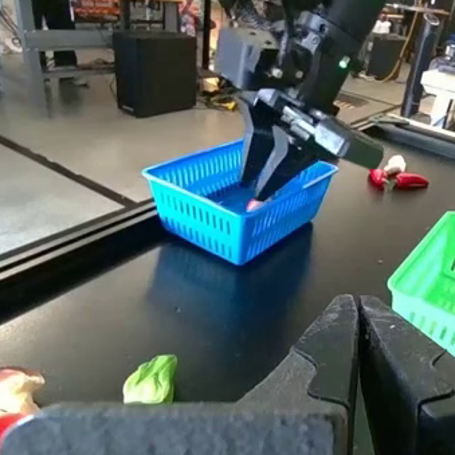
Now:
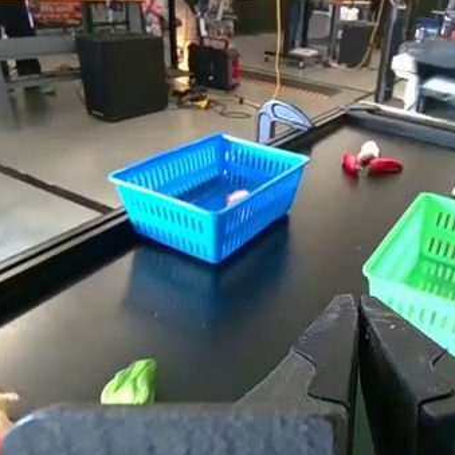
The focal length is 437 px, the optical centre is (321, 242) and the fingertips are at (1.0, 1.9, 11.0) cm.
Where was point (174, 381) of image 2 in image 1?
[195, 378]
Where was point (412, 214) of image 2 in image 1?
[438, 231]
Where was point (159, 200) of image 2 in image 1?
[189, 199]
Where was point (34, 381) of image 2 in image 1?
[60, 366]
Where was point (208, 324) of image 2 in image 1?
[230, 324]
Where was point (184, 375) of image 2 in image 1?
[205, 372]
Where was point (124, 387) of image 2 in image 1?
[146, 380]
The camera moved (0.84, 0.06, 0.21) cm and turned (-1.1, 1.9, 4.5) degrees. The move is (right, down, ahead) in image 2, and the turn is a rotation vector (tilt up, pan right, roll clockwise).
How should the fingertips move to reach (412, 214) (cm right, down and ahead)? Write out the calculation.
Same point in image 1: (438, 231)
Lens distortion: small
Corrected for the turn = (438, 231) rotated by (1.1, -1.9, -4.5) degrees = (421, 214)
Parallax in x = 421 - 412 = 9 px, too small to triangulate
Estimated depth ≈ 35.2 cm
Right of the camera = (x - centre x) · depth / focal length = (412 - 321) · 35.2 / 437 = 7.3 cm
Down from the camera = (y - centre y) · depth / focal length = (214 - 242) · 35.2 / 437 = -2.3 cm
From the fingertips = (right, down, depth) - fingertips = (7.3, -2.3, 35.2) - (1.0, 1.9, 11.0) = (6.3, -4.2, 24.2) cm
Between the fingers? no
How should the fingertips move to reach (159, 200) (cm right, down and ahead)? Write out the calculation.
Same point in image 1: (189, 199)
Lens distortion: small, but there's too little parallax to triangulate reliably
Estimated depth ≈ 33.0 cm
Right of the camera = (x - centre x) · depth / focal length = (159 - 321) · 33.0 / 437 = -12.2 cm
Down from the camera = (y - centre y) · depth / focal length = (200 - 242) · 33.0 / 437 = -3.2 cm
From the fingertips = (right, down, depth) - fingertips = (-12.2, -3.2, 33.0) - (1.0, 1.9, 11.0) = (-13.2, -5.1, 22.0) cm
Between the fingers? no
